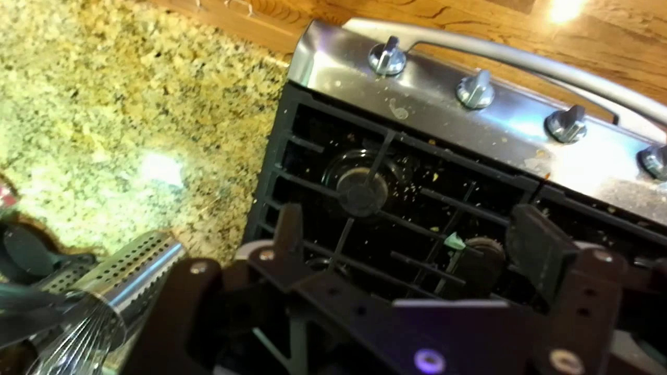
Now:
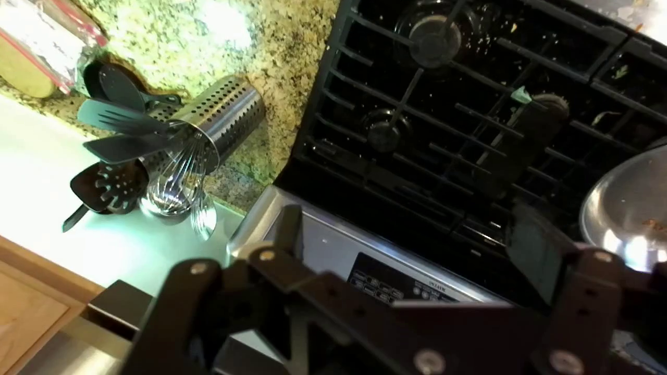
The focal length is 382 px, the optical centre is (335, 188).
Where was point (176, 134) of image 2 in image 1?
[78, 303]
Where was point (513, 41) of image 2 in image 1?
[436, 190]
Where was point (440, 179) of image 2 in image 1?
hidden
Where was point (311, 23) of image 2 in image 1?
[237, 178]
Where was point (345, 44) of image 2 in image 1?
[272, 197]
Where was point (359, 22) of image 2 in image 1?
[283, 176]
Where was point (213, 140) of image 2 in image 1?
[120, 310]
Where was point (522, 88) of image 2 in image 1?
[454, 234]
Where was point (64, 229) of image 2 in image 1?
out of view
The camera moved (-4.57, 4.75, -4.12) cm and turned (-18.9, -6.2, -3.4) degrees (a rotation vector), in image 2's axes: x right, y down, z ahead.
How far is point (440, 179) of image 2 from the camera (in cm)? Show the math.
In image 1: hidden, so can't triangulate
Estimated depth ≈ 73.5 cm
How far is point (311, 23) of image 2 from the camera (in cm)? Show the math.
In image 1: (237, 178)
Lens distortion: small
Without the rotation = (237, 178) rotated by (18.9, 6.2, 3.4) degrees = (280, 43)
Shift in x = 280 - 311 = -31 px
Pixels from centre = 280 - 335 = -55 px
Depth = (focal length * move right - pixels from centre * move ahead) / shift = (382 * (-4.57) - (-55) * (-4.12)) / (-31) = (-1745.74 - 226.6) / (-31) = -1972.34 / (-31) = 63.6 cm
